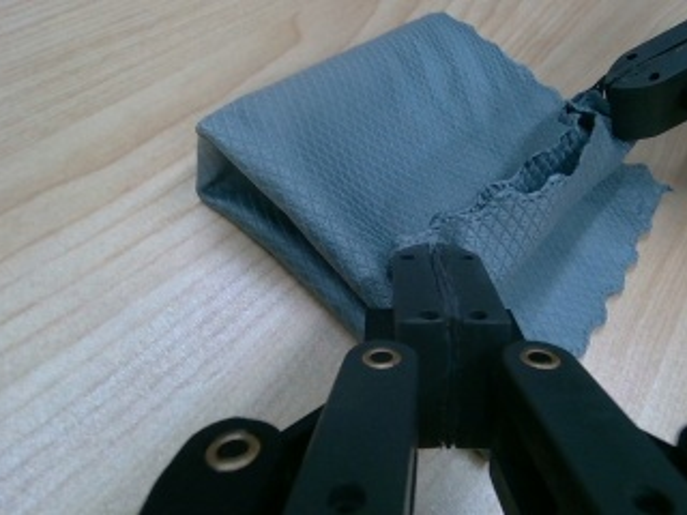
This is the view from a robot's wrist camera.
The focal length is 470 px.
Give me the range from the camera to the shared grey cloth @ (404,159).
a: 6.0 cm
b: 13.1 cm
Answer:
b
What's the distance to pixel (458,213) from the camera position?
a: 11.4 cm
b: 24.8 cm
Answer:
a
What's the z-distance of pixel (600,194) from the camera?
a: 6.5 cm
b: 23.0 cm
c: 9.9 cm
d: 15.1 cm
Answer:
d
